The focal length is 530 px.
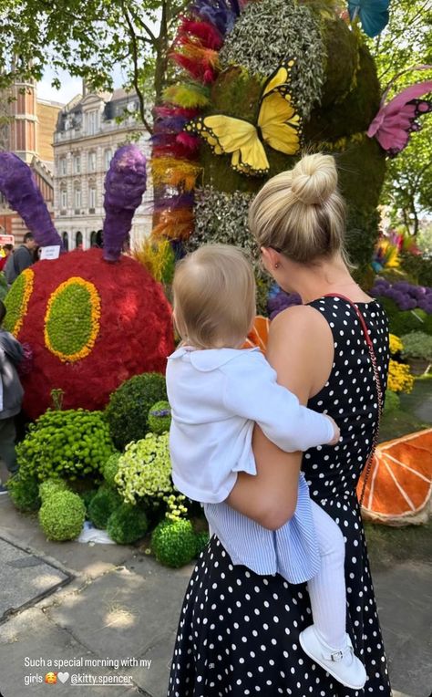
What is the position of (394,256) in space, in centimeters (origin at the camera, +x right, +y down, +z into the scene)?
(318, -164, 955)

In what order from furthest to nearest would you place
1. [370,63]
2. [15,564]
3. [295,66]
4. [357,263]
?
1. [357,263]
2. [370,63]
3. [295,66]
4. [15,564]

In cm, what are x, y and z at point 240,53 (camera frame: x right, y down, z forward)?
(16, -201, 365)

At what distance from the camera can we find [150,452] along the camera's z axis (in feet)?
10.00

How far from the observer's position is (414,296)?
827cm

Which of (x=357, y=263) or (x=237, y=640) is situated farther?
(x=357, y=263)

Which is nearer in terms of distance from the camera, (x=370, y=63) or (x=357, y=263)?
(x=370, y=63)

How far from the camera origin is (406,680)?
2.02 metres

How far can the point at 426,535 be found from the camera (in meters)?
3.13

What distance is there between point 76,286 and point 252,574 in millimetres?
2733

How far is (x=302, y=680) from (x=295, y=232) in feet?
3.20

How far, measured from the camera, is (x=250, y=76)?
3611mm

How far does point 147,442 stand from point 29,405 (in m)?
1.19

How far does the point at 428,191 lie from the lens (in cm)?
1922

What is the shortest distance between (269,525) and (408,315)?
7.13 m

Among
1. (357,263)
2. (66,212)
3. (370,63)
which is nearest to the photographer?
(370,63)

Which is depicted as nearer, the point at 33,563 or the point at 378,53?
the point at 33,563

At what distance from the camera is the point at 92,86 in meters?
10.1

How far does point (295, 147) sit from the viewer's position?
3812 millimetres

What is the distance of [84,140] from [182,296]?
3945 cm

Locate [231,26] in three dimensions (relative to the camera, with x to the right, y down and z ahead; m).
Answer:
(0.10, -2.24, 3.73)

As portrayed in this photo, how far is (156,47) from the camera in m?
8.91

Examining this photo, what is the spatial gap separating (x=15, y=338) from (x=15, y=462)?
881 mm
